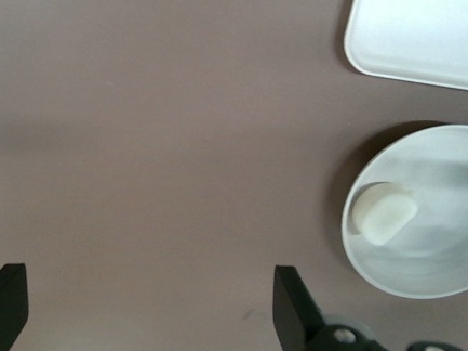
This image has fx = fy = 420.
Q: how far do I still have to push forward to be even with the plate near (x=459, y=169)
[a] 0.274 meters
[b] 0.399 meters
A: [a]
Q: Identify whether the plate near (x=459, y=169) is left or right of the gripper in the image.
[a] left
[b] right
A: [b]
